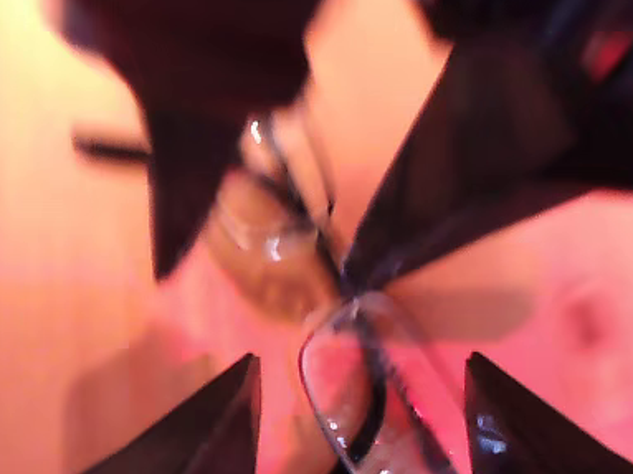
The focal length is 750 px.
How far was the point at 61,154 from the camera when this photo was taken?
0.578 ft

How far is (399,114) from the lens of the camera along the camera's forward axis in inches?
8.12

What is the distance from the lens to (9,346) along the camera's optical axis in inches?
6.23

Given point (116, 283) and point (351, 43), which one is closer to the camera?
point (116, 283)

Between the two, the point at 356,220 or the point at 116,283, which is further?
the point at 356,220

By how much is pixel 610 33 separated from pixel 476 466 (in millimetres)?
69

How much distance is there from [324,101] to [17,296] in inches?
3.56

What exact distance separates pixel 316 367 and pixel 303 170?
5.1 cm

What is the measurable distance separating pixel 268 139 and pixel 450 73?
0.06 m

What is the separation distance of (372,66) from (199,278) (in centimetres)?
8.0

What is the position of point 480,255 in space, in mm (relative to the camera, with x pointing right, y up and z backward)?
(43, -5, -197)

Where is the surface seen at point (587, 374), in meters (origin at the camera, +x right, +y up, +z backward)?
(0.070, -0.036, -0.192)

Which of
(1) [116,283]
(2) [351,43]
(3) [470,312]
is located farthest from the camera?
(2) [351,43]

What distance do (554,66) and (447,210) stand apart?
35 mm

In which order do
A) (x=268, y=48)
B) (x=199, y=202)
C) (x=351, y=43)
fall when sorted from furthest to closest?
(x=351, y=43) → (x=199, y=202) → (x=268, y=48)

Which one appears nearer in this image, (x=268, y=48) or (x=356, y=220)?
(x=268, y=48)

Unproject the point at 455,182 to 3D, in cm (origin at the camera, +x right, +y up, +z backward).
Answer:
(2.8, 1.1, -15.0)

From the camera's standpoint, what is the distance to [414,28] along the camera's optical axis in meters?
0.22

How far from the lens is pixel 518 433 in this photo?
0.10 metres

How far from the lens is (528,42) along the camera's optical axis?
0.10 m

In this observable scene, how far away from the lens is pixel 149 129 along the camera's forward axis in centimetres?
11.0

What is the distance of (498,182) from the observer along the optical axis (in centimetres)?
14.1

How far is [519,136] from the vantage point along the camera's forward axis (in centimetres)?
13.8
